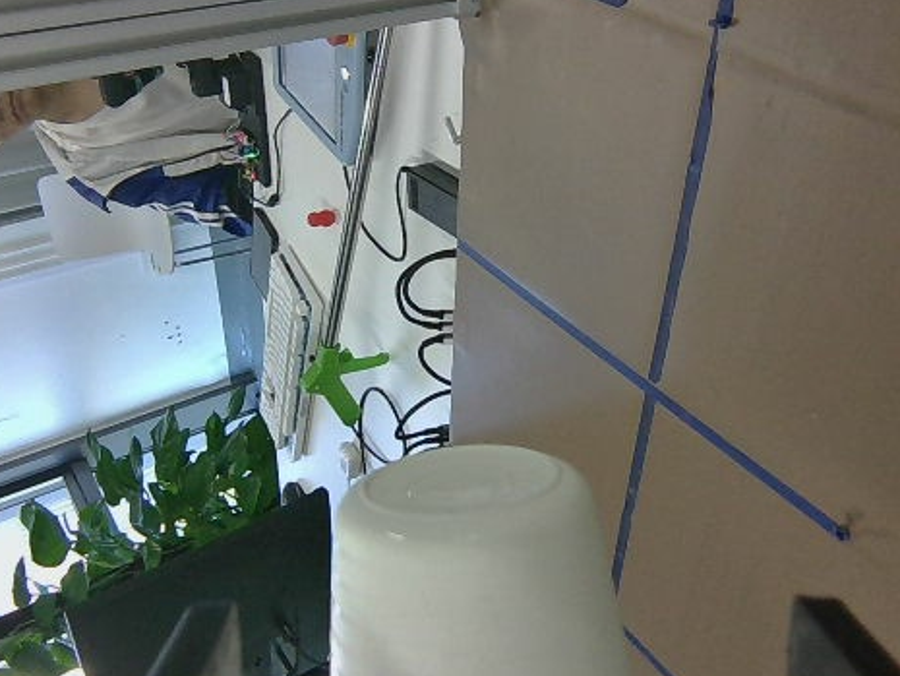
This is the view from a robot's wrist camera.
* **the white plastic cup near column 477, row 609 axial distance ahead of gripper:** 1 centimeter
